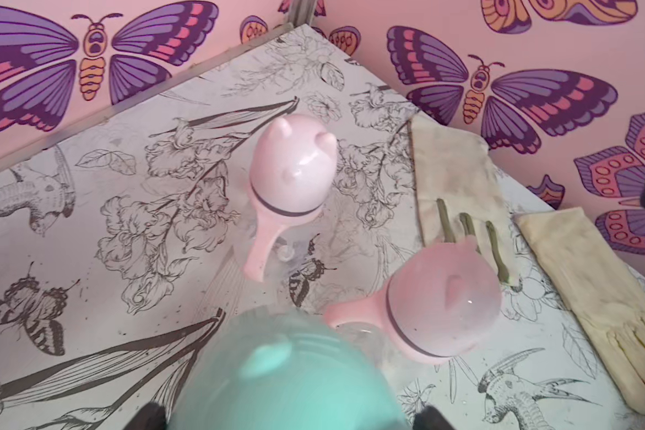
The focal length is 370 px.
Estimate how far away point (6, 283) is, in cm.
35.0
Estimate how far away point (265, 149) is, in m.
0.276
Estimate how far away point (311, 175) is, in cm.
27.2
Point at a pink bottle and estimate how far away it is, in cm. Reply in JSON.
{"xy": [296, 152], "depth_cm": 26.6}
